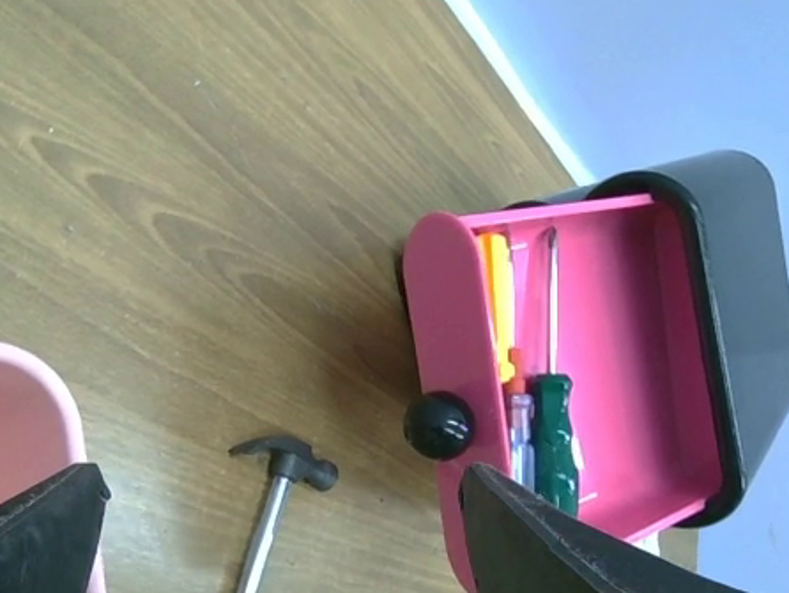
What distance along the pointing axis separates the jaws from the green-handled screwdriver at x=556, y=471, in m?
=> To be level with the green-handled screwdriver at x=556, y=471, the gripper must still advance 0.103 m.
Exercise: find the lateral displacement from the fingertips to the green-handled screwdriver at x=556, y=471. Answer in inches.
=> The sideways correction needed to align the end effector with the green-handled screwdriver at x=556, y=471 is 5.0 in right.
